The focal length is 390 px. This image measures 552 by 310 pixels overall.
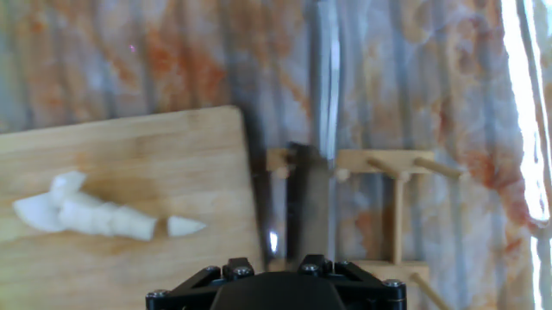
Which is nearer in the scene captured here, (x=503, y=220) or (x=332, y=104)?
(x=332, y=104)

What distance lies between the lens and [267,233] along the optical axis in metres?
0.39

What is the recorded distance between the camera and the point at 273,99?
14.94 inches

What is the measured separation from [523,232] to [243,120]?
0.30 m

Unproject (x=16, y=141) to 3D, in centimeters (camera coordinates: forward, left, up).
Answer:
(36.6, 24.6, 1.8)

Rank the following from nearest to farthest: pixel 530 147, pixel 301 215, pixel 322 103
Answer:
pixel 322 103 < pixel 301 215 < pixel 530 147

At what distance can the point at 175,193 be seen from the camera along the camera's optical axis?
1.213 ft

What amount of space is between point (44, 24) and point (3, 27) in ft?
0.13

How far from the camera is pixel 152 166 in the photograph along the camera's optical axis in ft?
1.20

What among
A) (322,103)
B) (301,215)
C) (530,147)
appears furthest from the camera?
(530,147)

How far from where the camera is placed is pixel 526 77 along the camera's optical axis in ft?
1.25

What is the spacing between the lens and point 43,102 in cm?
37.7

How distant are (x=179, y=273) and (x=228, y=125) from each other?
15.1cm

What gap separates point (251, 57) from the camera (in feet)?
1.23

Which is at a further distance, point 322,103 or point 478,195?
point 478,195

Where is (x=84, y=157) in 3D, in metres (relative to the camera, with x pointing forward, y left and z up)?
(0.366, 0.183, 0.004)

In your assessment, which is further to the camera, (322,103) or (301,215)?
(301,215)

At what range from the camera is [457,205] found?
0.39m

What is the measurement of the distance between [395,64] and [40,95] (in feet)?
1.13

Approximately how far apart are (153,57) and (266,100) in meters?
0.12

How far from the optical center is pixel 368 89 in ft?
1.25

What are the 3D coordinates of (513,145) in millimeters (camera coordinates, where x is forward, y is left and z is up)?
(387, -232, 15)

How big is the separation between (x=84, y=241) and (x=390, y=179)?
0.996ft
